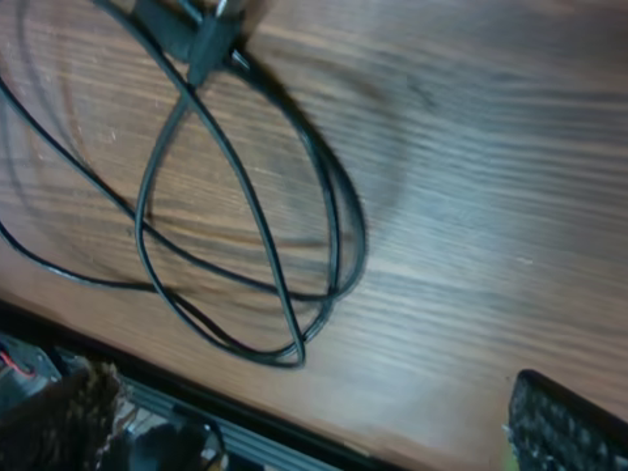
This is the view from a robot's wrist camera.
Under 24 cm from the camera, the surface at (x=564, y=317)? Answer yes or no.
yes

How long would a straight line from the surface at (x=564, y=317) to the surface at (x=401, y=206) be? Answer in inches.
3.2

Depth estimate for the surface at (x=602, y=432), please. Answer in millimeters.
65

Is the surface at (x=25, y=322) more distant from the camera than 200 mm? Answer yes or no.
yes

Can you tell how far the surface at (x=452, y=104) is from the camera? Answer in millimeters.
137

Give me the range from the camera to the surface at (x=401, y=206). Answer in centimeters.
17.0

